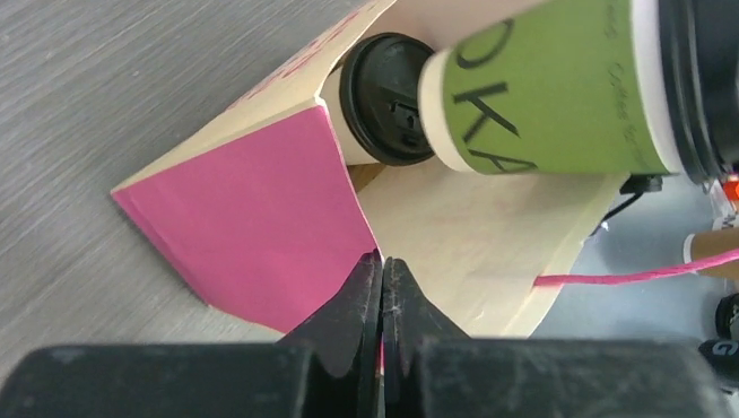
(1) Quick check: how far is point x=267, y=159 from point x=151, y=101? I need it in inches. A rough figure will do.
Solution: 10 in
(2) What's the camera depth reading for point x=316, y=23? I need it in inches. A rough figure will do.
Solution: 18 in
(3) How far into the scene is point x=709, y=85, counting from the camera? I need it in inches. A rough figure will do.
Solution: 5 in
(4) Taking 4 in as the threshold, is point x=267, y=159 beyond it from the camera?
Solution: yes
